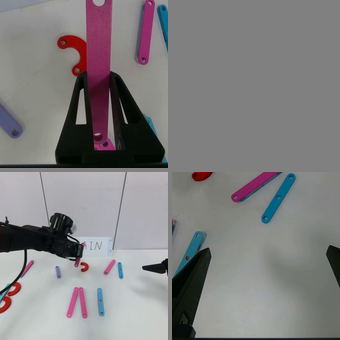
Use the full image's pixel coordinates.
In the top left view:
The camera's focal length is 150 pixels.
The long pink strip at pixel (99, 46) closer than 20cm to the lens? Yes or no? Yes.
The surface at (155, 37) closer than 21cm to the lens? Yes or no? No.
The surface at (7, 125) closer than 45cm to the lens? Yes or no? Yes.
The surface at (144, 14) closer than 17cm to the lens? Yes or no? No.
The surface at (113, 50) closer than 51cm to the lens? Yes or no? Yes.
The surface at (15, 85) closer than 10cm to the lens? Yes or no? No.
